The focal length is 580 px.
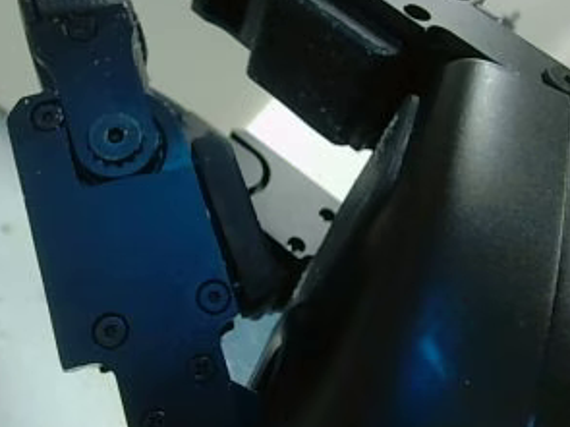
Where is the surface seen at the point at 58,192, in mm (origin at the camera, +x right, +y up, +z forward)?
(-29, 3, 72)

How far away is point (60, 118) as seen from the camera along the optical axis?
0.243 ft

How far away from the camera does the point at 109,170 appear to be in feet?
0.239

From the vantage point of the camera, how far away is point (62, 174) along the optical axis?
73 mm

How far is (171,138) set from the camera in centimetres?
7.6

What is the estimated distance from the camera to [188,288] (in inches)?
2.85

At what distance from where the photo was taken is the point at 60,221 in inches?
2.83

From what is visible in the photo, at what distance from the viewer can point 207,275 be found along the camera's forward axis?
2.86 inches

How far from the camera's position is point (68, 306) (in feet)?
0.232

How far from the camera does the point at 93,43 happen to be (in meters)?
0.076
